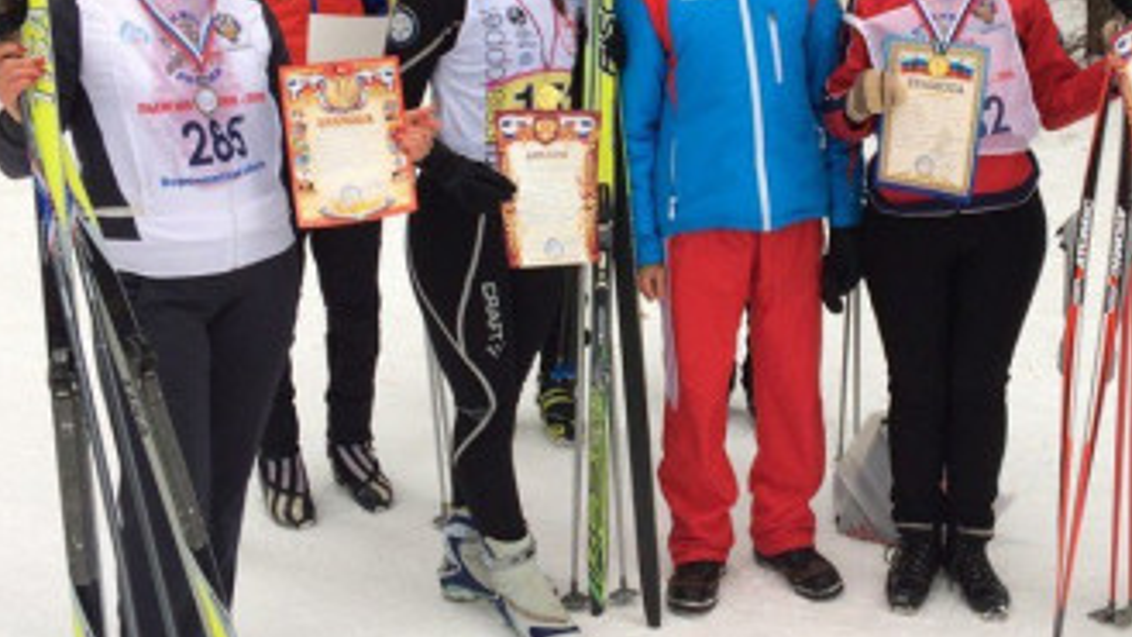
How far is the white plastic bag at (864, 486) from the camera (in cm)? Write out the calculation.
Opposite edges: (871, 413), (878, 544)
Physical size ≈ 39.0 cm
Size in pixels = √((878 − 871)² + (544 − 413)²) = 131 px
Focal length ≈ 1410 px
Distance from the camera = focal length × physical size / size in pixels = 1410 × 39.0 / 131 = 419.8 cm
